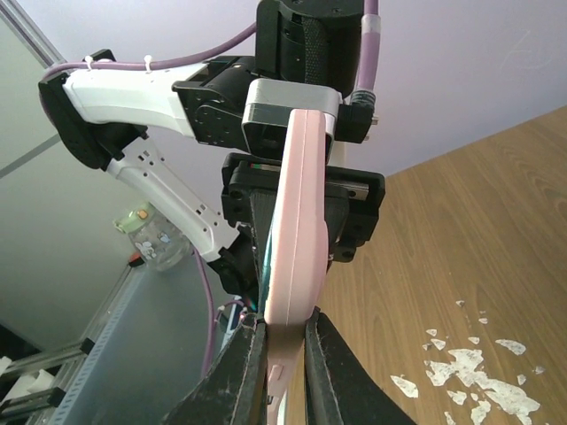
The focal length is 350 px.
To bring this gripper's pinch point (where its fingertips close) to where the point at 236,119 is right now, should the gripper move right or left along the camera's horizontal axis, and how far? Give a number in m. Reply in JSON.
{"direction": "left", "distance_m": 0.038}

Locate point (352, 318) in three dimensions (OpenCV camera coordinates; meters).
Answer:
(0.096, 0.149, 0.493)

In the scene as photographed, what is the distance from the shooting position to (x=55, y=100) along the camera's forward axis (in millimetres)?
384

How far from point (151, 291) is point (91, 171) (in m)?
0.35

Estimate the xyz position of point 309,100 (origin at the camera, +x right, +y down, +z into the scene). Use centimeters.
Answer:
(1.1, -5.1, 15.4)

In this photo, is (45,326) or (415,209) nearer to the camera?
(415,209)

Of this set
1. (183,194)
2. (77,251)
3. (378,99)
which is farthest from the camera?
(77,251)

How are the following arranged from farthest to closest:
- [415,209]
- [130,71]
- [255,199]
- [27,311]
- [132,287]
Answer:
1. [27,311]
2. [132,287]
3. [415,209]
4. [130,71]
5. [255,199]

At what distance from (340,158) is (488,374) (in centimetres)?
30.2

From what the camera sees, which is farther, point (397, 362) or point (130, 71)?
point (397, 362)

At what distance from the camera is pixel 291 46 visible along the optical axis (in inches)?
8.70

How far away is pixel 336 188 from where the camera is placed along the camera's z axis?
207 millimetres

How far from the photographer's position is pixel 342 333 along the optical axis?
481 millimetres

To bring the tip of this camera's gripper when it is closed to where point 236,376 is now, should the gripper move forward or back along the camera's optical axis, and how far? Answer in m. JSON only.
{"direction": "back", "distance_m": 0.034}

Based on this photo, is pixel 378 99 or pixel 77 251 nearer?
pixel 378 99

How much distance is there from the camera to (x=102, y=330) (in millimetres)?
812

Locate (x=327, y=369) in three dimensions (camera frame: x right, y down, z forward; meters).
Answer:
(0.008, 0.028, 0.063)

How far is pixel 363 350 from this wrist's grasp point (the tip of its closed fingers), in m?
0.39

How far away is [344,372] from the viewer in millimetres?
62

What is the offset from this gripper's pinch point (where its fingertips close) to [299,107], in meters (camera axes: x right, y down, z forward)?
(0.006, -0.080, 0.057)

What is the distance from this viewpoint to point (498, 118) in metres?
0.69

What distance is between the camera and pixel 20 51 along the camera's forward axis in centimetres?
72.3

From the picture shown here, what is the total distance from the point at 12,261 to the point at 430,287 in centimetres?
123.5

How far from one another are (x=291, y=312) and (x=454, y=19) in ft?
2.32

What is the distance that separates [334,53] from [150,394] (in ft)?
1.96

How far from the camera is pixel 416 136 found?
0.73m

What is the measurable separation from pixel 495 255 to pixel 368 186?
1.116ft
